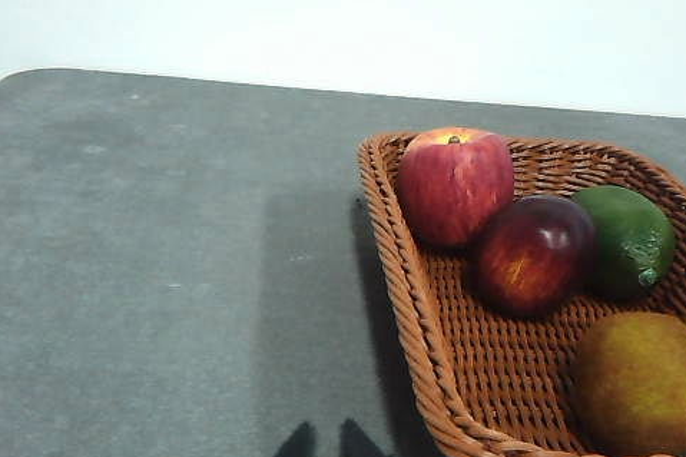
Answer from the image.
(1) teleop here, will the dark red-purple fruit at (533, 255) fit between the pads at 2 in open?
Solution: no
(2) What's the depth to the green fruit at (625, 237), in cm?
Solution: The green fruit at (625, 237) sits about 34.4 cm away.
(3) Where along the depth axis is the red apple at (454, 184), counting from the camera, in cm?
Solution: I'd estimate 36.4 cm.
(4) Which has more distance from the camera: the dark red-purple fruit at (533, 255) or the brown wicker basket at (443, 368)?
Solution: The dark red-purple fruit, it's more distant.
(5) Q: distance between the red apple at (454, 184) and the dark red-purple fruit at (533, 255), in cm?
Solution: Roughly 6.7 cm.
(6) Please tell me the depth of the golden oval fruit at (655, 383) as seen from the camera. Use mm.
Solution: Close to 248 mm.
